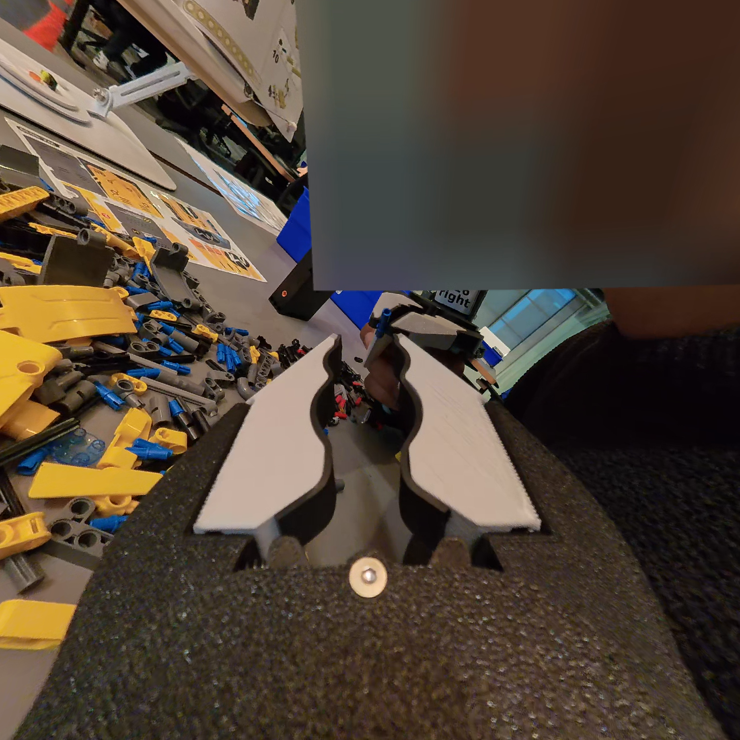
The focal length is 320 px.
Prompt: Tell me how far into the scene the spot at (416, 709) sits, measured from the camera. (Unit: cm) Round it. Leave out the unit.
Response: 4

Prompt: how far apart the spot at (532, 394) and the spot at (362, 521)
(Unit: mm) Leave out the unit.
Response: 213

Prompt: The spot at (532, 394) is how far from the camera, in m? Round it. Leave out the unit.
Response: 0.32

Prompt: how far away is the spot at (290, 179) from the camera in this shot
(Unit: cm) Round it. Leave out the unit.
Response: 208

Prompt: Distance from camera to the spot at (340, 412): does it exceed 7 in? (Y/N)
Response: Y

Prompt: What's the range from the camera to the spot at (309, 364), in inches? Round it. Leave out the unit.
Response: 4

